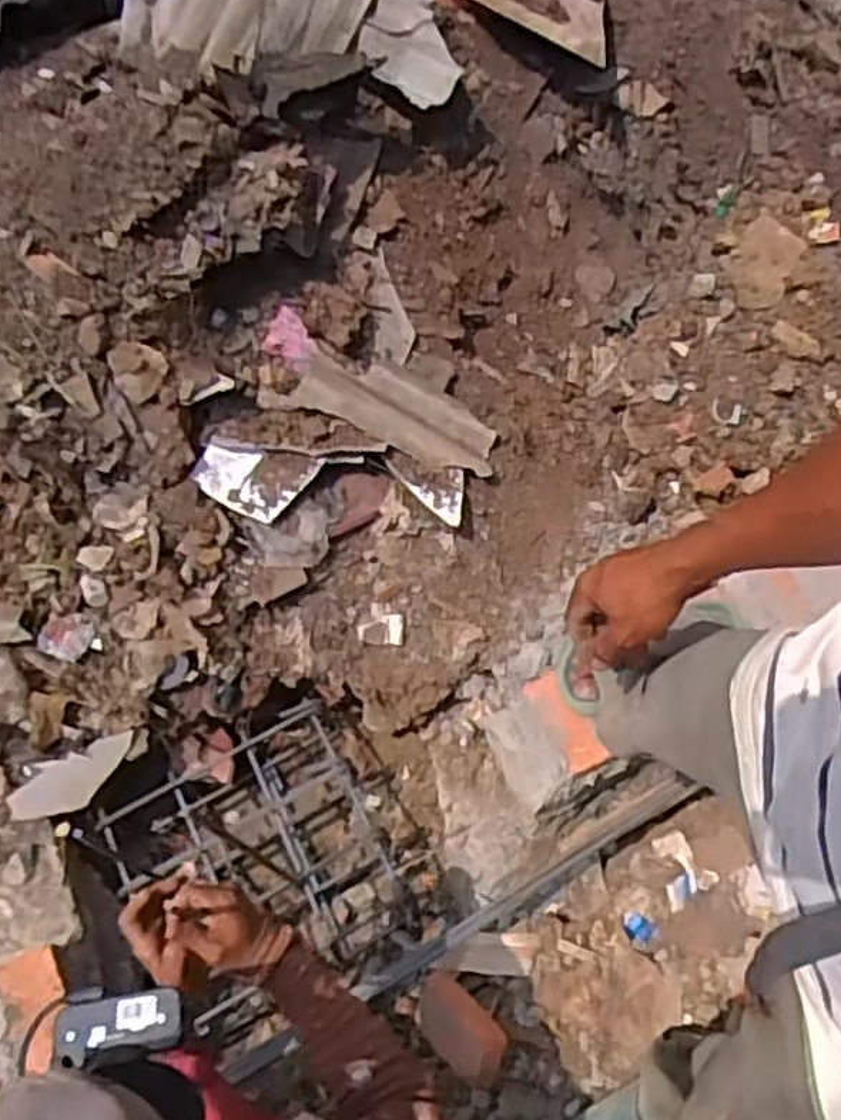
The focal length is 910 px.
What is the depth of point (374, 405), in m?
1.431
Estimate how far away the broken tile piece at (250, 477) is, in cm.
141.7
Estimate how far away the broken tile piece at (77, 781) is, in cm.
140.2
